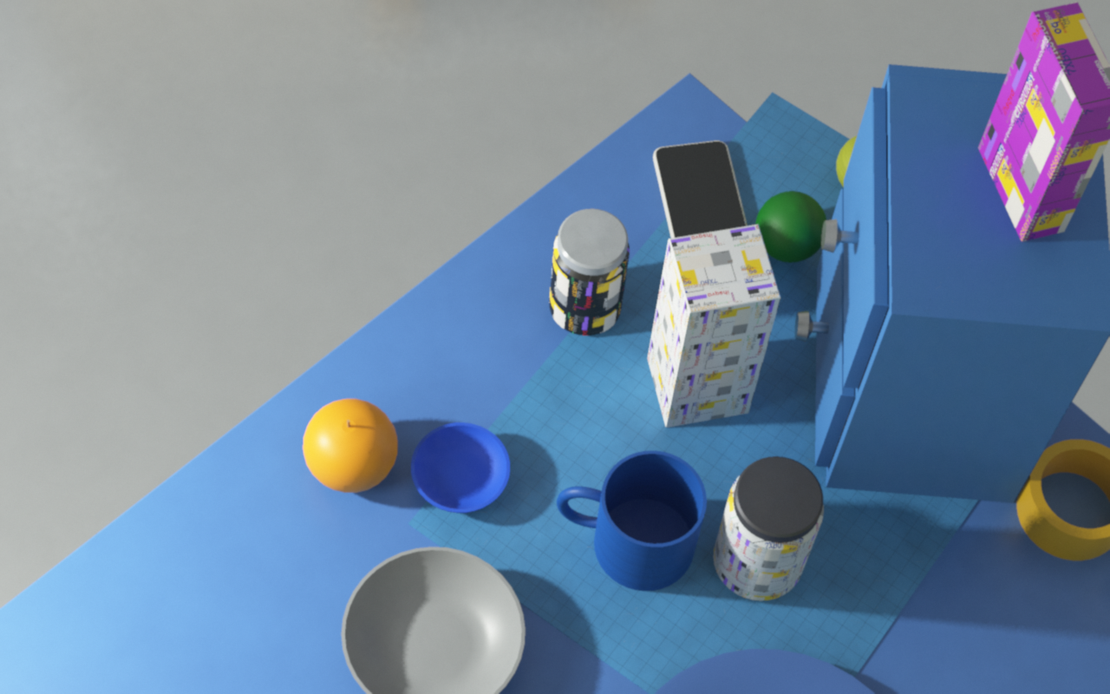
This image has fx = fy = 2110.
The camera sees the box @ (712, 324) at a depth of 1.74 m.
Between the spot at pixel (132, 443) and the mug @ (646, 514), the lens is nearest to the mug @ (646, 514).
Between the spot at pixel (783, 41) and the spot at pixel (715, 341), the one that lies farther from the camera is the spot at pixel (783, 41).
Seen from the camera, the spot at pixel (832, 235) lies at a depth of 1.71 m.
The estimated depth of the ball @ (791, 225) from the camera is 1.93 m.
